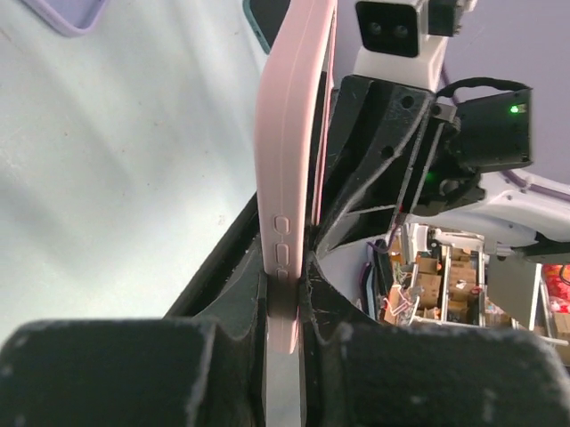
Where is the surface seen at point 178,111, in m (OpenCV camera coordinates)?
(-0.097, -0.092, 0.305)

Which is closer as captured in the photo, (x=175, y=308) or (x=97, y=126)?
(x=97, y=126)

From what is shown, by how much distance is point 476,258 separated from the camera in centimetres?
435.3

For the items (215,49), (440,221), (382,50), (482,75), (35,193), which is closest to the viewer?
(35,193)

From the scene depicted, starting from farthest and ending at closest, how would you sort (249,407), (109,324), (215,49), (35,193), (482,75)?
(482,75) > (215,49) > (35,193) > (249,407) > (109,324)

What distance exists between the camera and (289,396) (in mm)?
524

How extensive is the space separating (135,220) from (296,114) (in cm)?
23.0

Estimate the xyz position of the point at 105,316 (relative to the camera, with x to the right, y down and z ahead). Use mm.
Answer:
(-132, 73, 250)

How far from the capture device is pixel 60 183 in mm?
218

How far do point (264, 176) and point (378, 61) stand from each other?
18.9 cm

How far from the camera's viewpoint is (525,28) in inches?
20.65

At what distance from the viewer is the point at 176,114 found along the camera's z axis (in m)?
0.30

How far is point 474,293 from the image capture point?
4145mm

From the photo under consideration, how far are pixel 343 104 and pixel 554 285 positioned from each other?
4.71 meters

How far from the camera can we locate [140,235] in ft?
0.90

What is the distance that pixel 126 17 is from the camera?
0.837 ft

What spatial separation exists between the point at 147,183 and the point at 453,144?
251 mm

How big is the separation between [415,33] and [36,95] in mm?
230

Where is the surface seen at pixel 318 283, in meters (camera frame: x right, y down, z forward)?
(0.009, 0.020, 0.104)

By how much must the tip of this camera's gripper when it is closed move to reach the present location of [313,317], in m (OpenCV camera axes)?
(0.008, 0.005, -0.071)

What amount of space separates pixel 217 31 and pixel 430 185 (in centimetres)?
26.1

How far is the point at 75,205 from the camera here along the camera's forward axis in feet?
0.75

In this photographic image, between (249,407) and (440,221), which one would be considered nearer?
(249,407)

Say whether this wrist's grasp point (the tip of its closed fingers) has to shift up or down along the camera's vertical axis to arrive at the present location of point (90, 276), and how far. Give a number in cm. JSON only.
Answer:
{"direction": "down", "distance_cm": 2.4}

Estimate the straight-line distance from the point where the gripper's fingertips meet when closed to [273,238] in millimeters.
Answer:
49

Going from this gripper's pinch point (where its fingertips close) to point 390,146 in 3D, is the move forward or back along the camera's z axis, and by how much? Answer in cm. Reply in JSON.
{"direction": "forward", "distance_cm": 6.4}

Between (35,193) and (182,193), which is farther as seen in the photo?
(182,193)
